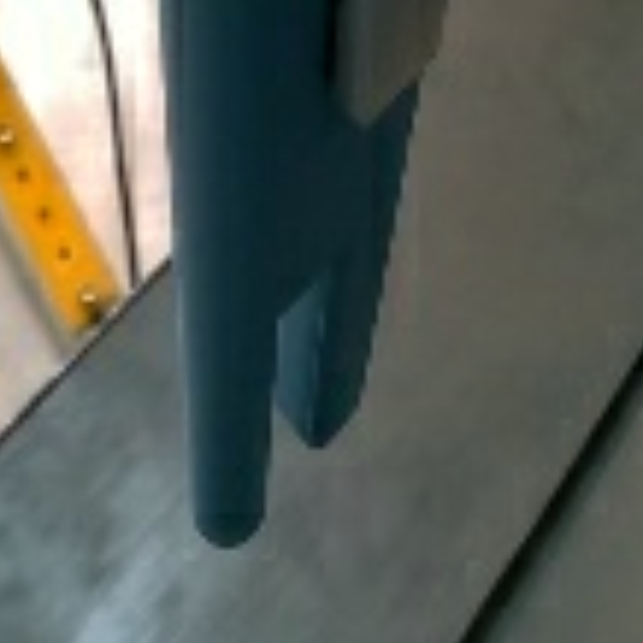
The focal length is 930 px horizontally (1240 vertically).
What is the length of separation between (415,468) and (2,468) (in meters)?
0.189

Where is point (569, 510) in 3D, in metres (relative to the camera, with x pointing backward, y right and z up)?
(-0.425, 0.109, -0.062)

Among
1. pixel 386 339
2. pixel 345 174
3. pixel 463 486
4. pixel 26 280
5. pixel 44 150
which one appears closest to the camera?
pixel 345 174

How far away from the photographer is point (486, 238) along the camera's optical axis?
484 millimetres

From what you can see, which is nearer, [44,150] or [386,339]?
[386,339]

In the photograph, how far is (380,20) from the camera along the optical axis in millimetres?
120

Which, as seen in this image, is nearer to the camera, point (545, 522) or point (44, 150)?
point (545, 522)

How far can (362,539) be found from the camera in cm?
41.1

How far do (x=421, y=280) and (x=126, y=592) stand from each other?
0.183 m

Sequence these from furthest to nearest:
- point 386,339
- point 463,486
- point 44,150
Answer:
point 44,150, point 386,339, point 463,486

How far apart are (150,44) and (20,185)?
12.2 cm

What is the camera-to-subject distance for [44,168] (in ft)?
1.627

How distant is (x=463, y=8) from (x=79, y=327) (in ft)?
0.889

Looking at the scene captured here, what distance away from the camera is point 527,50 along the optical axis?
0.547 metres

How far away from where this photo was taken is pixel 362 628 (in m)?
0.394

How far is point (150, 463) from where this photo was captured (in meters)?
0.426

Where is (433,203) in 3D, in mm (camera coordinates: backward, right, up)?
(-495, 59, 48)

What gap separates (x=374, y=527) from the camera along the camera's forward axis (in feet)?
1.355

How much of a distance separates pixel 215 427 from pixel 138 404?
259mm

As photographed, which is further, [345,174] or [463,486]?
[463,486]

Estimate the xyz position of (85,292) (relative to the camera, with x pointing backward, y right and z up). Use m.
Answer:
(-0.507, -0.131, 0.013)

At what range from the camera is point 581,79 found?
21.13 inches

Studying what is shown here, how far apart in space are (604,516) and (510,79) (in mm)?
209
